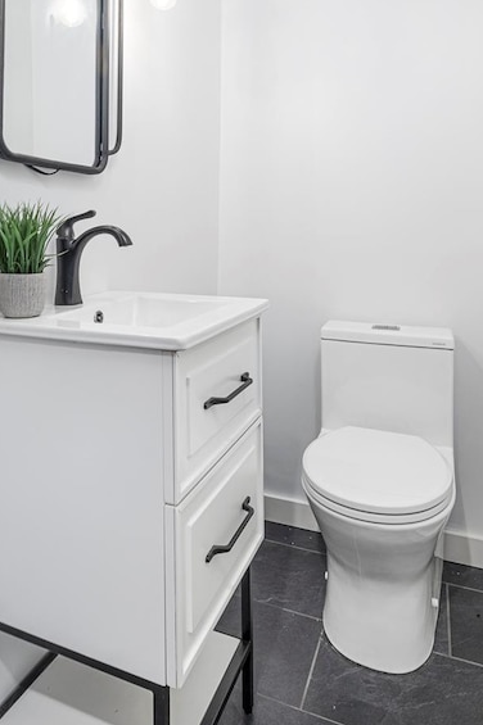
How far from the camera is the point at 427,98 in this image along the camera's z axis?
2.03 metres

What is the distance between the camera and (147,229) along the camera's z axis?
1736 mm

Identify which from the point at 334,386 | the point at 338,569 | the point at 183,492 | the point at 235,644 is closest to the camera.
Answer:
the point at 183,492

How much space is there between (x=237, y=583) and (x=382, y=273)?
130 centimetres

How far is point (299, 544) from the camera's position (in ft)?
7.44

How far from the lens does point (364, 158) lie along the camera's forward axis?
2120mm

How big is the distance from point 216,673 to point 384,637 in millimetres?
534

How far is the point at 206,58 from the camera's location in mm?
2075

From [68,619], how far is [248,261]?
1566 millimetres

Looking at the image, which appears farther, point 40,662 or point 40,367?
point 40,662

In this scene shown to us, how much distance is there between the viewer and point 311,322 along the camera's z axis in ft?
7.45

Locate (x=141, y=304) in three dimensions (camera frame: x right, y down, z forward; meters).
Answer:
(-0.26, -0.16, 1.48)

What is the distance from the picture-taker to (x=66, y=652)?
108 centimetres

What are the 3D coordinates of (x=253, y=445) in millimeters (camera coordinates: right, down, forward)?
(22, 181, 1342)

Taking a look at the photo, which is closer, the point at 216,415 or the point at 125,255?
the point at 216,415

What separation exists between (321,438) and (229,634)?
64cm

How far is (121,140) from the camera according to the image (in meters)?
1.52

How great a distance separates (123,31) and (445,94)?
3.74ft

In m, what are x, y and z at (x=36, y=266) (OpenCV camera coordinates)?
(-0.39, -0.19, 1.06)

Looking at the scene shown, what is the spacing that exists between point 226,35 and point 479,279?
52.8 inches

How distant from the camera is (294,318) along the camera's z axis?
2.29m

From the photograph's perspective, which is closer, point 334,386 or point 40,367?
point 40,367

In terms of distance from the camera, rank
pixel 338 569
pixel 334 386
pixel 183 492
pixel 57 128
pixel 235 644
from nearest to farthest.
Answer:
1. pixel 183 492
2. pixel 57 128
3. pixel 235 644
4. pixel 338 569
5. pixel 334 386
